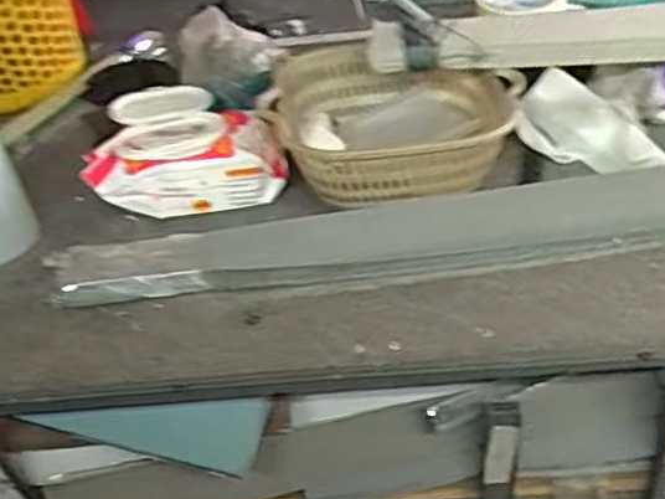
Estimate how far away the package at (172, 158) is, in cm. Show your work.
Endpoints: (81, 180), (283, 150)
Real size ≈ 17.6 cm
Size in the image = sqrt((283 - 81)^2 + (180 - 150)^2) = 204 px
Focal length ≈ 790 px
Depth = focal length * real size / size in the image = 790 * 17.6 / 204 = 68.2 cm
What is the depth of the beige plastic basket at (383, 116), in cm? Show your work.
Endpoints: (274, 121), (514, 121)
Real size ≈ 20.2 cm
Size in the image = 514 - 274 = 240 px
Depth = focal length * real size / size in the image = 790 * 20.2 / 240 = 66.5 cm
